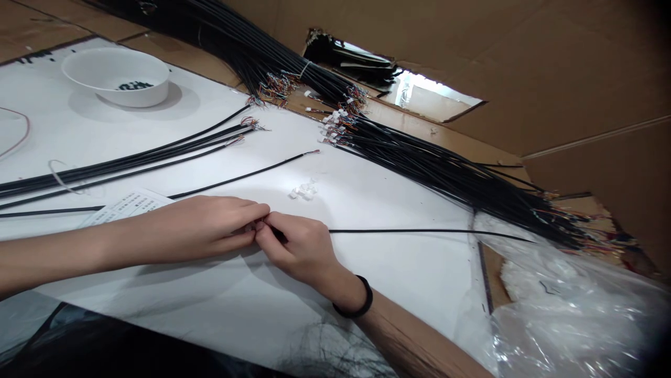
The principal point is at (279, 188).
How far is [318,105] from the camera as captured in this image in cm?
34.0

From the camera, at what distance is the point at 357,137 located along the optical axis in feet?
0.976

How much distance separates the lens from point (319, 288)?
163mm

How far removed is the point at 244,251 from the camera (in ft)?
0.650

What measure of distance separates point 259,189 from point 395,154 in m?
0.265

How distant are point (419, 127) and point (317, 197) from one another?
14.62 inches

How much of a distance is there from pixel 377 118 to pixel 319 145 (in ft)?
0.660

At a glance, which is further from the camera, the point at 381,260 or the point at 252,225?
the point at 381,260

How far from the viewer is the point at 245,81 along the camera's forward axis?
1.010 feet

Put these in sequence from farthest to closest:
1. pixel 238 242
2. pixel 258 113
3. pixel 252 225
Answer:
pixel 258 113
pixel 252 225
pixel 238 242

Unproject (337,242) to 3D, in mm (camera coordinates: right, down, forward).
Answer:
(81, 100, 230)

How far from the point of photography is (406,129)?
15.13 inches

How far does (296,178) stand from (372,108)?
0.325m

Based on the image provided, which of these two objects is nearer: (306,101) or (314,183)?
(314,183)

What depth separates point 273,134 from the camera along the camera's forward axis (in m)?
0.287

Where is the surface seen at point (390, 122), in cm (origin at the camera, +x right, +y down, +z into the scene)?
(25.5, -20.0, 38.1)

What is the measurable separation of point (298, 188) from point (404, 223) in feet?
0.624

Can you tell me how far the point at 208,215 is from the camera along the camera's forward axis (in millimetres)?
138

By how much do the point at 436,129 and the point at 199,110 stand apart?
1.732ft

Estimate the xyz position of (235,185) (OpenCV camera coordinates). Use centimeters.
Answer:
(-6.3, -0.5, 23.7)

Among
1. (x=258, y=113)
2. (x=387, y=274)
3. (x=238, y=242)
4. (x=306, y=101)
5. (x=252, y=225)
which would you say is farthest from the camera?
(x=306, y=101)

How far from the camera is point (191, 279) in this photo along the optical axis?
6.79 inches

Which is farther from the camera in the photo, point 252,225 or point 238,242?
point 252,225
